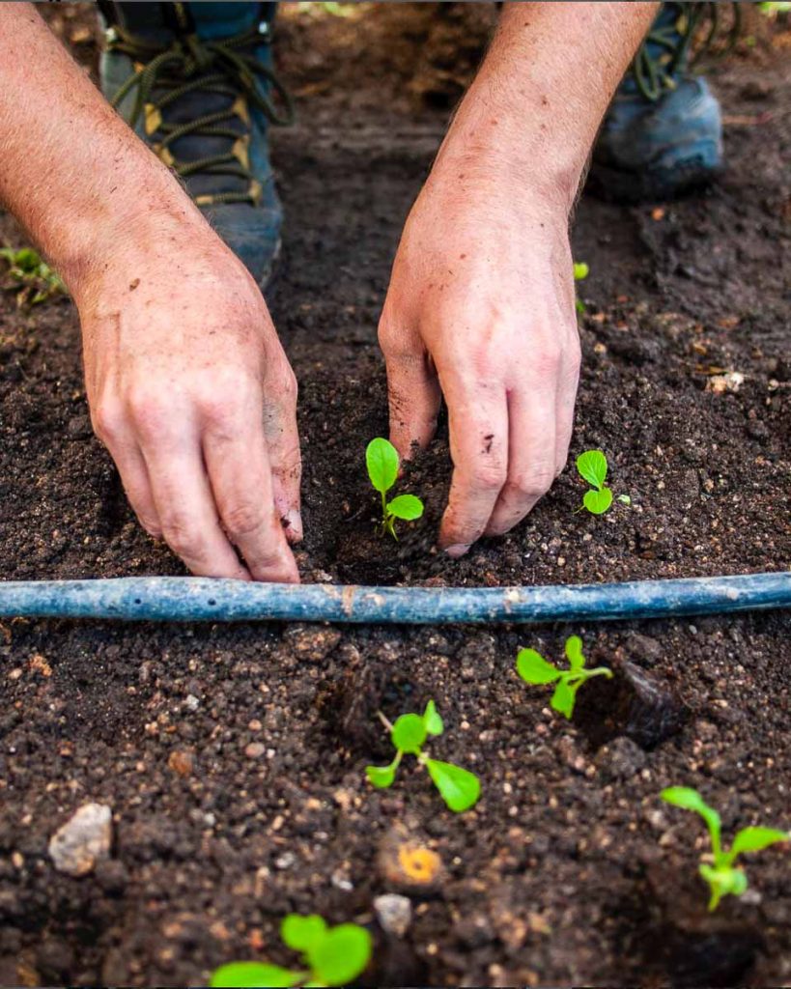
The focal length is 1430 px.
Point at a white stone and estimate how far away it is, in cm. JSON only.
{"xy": [82, 839], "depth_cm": 48.4}
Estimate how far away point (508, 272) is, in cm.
53.6
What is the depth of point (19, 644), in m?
0.561
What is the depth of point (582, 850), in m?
0.485
